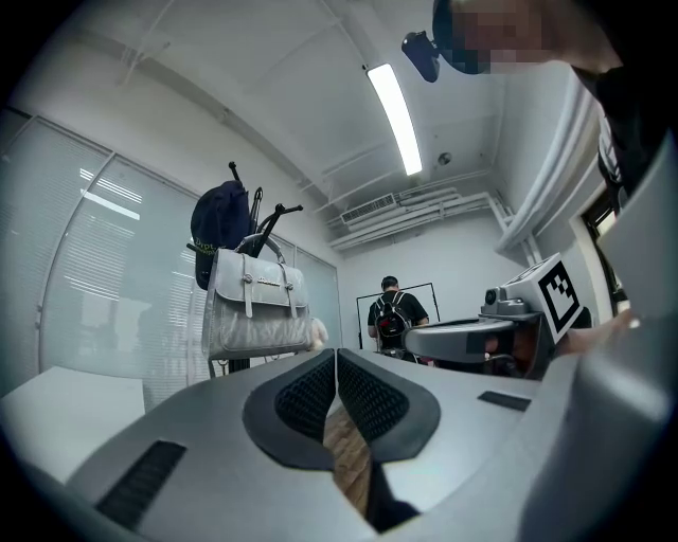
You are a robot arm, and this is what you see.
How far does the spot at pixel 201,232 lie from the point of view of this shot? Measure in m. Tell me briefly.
Around 0.26 m.
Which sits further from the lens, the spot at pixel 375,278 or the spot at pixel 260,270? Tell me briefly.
The spot at pixel 375,278 is further away.
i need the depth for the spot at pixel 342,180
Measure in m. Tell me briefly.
2.35 m from the camera.
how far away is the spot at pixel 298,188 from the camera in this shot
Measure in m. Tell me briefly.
Close to 2.43 m.
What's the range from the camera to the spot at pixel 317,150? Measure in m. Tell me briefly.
Approximately 1.87 m.
